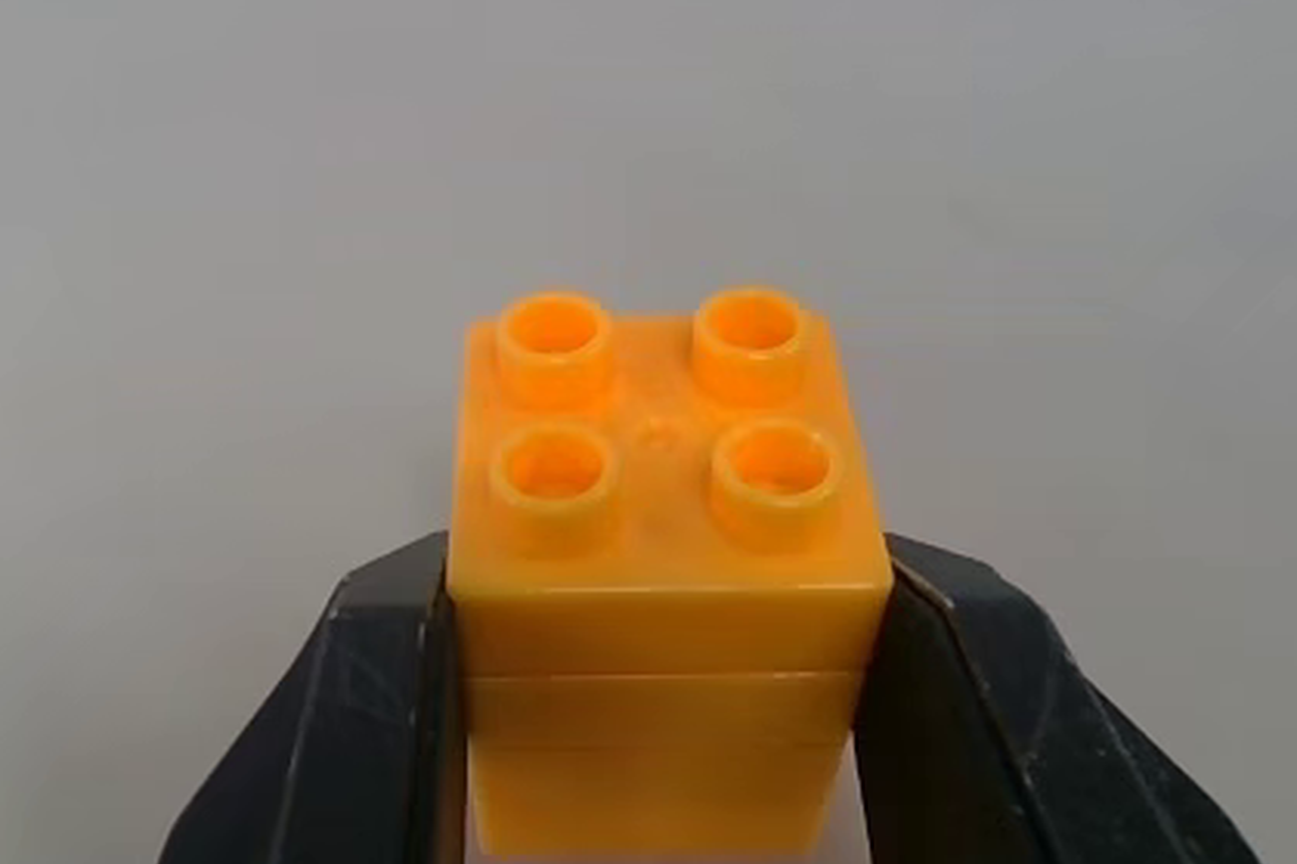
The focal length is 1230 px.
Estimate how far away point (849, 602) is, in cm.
8.2
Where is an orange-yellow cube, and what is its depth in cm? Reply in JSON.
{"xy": [660, 580], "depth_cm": 8.2}
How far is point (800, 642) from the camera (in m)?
0.085
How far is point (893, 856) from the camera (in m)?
0.082
